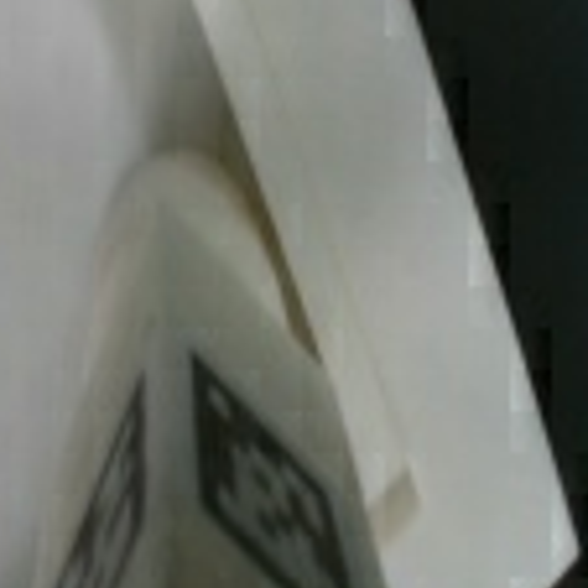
1. So how far away from us is pixel column 424, row 111 in this picture? I need it in centimeters. Digits only.
12.8
2. So how far away from us is pixel column 346, row 2 in this picture? I need it in centimeters. Digits only.
12.4
3. So how far away from us is pixel column 481, row 288 in this picture? I need it in centimeters. Digits only.
13.5
4. So how far away from us is pixel column 247, row 528 in this picture? I need it in centimeters. Digits only.
8.1
